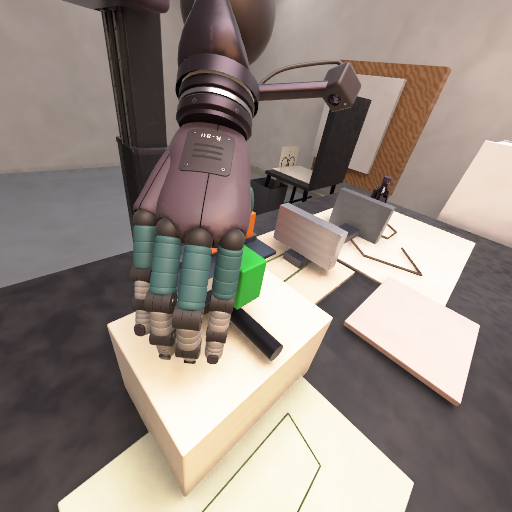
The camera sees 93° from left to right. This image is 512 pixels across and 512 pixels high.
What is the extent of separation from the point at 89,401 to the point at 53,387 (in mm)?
49

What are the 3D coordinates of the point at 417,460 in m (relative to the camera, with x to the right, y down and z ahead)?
(0.188, 0.239, 0.284)

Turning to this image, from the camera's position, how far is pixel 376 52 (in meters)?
2.38

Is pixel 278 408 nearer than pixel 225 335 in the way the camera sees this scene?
No

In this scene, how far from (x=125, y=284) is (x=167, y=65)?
371.6 centimetres

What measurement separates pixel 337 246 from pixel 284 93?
33.7 centimetres

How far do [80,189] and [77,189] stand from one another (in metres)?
0.03

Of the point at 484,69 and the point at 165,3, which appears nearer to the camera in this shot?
the point at 165,3

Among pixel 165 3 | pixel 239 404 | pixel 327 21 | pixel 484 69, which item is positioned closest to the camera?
pixel 239 404

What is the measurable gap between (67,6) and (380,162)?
129.47 inches

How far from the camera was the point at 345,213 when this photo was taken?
744mm

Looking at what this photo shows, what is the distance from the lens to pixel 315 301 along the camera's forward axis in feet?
1.53

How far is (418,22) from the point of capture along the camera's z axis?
210.6 centimetres

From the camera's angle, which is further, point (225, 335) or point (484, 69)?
point (484, 69)

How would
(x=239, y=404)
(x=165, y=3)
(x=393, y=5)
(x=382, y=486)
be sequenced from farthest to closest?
(x=393, y=5) > (x=165, y=3) > (x=382, y=486) > (x=239, y=404)

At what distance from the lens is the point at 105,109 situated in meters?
2.87

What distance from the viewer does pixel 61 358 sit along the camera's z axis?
319mm

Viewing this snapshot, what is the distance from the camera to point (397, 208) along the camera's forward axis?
1041 mm

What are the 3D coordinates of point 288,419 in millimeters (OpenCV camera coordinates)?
(38, 192, 286)

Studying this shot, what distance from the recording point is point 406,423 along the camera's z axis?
316mm

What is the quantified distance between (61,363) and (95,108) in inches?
136.84

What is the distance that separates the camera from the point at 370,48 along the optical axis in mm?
2401

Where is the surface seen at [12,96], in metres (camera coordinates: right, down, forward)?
(-2.330, -1.526, 2.326)
